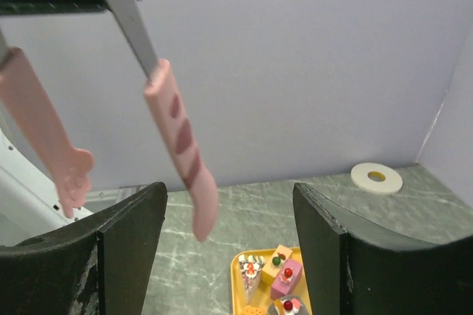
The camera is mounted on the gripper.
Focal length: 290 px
If the robot picked up the white tape roll, it would carry it to the yellow tray located at [261, 301] by moving it to the left in the frame.
Along the camera's depth axis, the yellow tray located at [261, 301] relative to the white tape roll is closer.
Sliding the yellow tray located at [261, 301] over to the white tape roll would move it in the image in this vertical direction: up.
